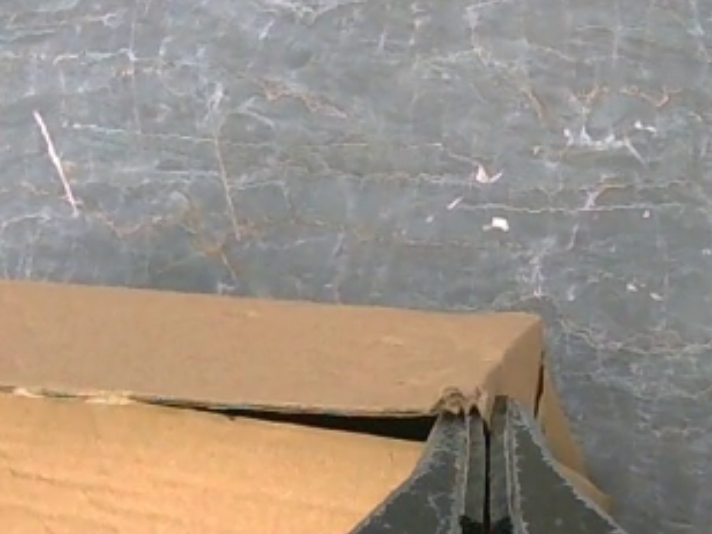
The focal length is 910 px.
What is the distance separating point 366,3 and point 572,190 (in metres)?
0.147

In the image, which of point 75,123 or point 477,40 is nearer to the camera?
point 477,40

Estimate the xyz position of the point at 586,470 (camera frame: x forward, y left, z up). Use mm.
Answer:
(344, -90, -80)

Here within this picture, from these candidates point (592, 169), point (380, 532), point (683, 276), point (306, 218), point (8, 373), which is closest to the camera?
point (380, 532)

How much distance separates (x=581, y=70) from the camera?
1.327 feet

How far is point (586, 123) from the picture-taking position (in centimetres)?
39.4

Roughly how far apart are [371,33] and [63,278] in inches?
7.38

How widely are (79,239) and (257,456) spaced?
0.967ft

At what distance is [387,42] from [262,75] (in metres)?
0.064

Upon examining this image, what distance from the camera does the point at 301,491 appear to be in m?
0.185

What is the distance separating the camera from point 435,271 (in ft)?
1.293

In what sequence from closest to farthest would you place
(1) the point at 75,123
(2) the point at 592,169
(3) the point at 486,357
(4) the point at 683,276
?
(3) the point at 486,357 → (4) the point at 683,276 → (2) the point at 592,169 → (1) the point at 75,123

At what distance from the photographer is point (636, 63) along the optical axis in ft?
1.301

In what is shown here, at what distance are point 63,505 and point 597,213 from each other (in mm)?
252

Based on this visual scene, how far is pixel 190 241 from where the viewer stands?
440mm

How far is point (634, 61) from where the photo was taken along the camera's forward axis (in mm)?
397

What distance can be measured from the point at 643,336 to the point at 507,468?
26.2cm

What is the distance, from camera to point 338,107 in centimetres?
43.9

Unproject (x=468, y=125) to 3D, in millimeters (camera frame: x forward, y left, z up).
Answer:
(413, -52, 64)

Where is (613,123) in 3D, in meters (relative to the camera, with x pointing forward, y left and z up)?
(0.390, -0.114, 0.064)

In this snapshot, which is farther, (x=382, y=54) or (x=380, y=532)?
(x=382, y=54)

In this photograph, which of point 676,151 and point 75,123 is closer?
point 676,151

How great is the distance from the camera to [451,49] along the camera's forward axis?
0.430 m
